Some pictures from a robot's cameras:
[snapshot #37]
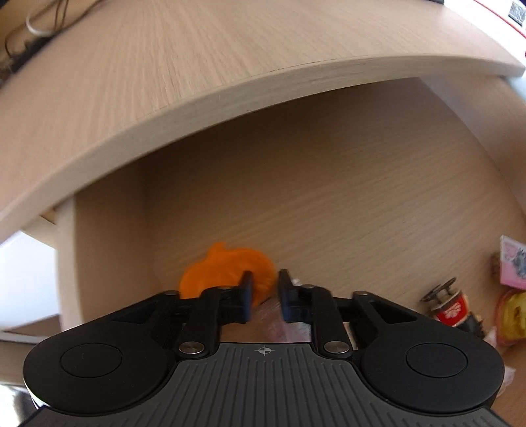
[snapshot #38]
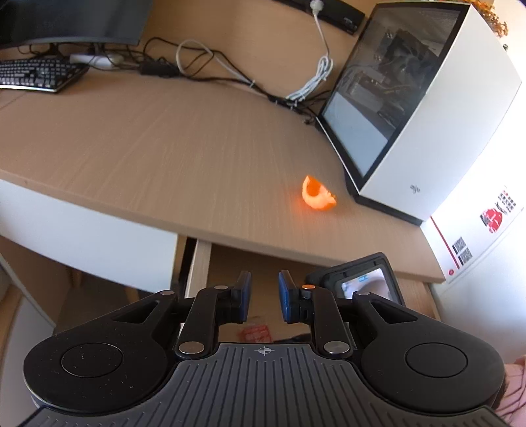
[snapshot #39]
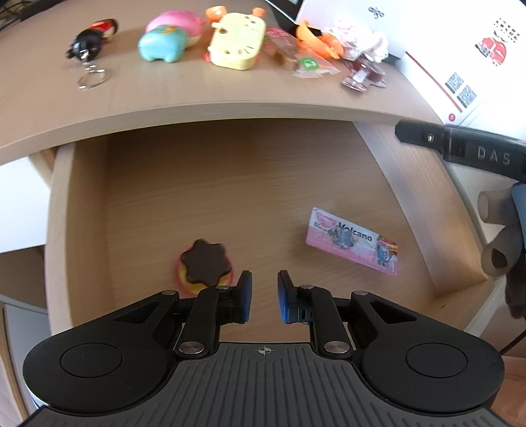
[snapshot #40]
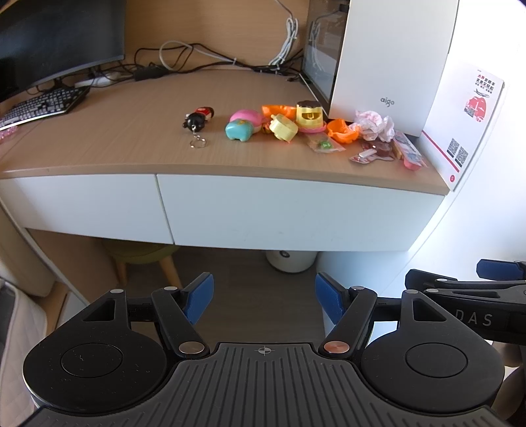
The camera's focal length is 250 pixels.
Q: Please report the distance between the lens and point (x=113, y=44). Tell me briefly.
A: The distance from the camera to point (x=113, y=44) is 18.5 in.
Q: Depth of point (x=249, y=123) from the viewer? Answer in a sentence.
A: Judging by eye, point (x=249, y=123) is 13.6 in from the camera.
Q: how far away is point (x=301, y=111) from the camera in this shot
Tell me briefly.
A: The z-distance from the camera to point (x=301, y=111) is 14.2 in.
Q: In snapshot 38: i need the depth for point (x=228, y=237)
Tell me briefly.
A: The scene depth at point (x=228, y=237) is 11.1 in.
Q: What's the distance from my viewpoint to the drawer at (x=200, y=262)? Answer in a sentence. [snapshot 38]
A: The camera sees the drawer at (x=200, y=262) at a depth of 10.5 in.
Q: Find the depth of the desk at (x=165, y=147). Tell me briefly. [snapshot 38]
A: The desk at (x=165, y=147) sits 14.0 in from the camera.
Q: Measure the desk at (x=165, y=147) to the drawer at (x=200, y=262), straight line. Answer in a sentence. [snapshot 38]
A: From the desk at (x=165, y=147) to the drawer at (x=200, y=262) it is 8.0 in.
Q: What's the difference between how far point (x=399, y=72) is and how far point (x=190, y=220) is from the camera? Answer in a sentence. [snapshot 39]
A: From the camera, point (x=399, y=72) is more distant than point (x=190, y=220) by 2.5 in.
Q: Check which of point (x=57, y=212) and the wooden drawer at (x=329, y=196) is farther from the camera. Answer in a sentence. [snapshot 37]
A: Of point (x=57, y=212) and the wooden drawer at (x=329, y=196), the one sitting further away is the wooden drawer at (x=329, y=196).
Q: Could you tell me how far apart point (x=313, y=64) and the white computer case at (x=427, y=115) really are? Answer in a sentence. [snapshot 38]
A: Going straight from point (x=313, y=64) to the white computer case at (x=427, y=115) covers 16.5 in.
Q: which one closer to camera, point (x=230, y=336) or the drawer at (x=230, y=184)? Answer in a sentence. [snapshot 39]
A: Weighing point (x=230, y=336) against the drawer at (x=230, y=184) for camera distance, the nearer is point (x=230, y=336).
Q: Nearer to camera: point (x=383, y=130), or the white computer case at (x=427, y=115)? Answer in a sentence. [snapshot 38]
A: Of point (x=383, y=130) and the white computer case at (x=427, y=115), the one in front from the camera's view is the white computer case at (x=427, y=115).
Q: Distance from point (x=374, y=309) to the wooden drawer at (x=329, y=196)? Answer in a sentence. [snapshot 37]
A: In the real scene, the wooden drawer at (x=329, y=196) and point (x=374, y=309) are separated by 5.9 in, point to point.
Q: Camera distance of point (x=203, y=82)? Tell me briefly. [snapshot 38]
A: Point (x=203, y=82) lies at roughly 24.2 in from the camera.
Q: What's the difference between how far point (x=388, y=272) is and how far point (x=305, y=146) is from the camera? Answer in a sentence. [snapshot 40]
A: The difference in camera distance, point (x=388, y=272) minus point (x=305, y=146), is 7.5 in.
